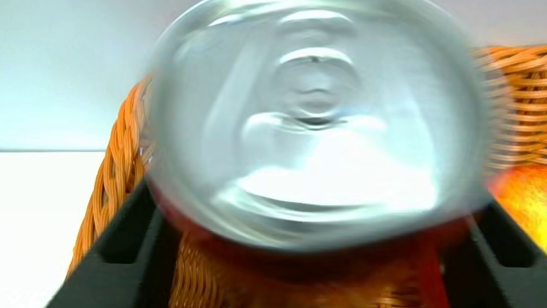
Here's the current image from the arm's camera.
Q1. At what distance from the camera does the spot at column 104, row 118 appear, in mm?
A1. around 226 millimeters

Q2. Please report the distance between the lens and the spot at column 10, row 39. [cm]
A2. around 17.4 centimeters

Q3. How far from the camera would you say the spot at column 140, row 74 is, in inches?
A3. around 7.5 inches

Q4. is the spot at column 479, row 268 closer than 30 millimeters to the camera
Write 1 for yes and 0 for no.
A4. 0

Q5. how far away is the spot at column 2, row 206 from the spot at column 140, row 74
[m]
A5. around 0.149 meters

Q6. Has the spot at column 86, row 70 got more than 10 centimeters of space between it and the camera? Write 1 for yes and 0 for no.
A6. 1

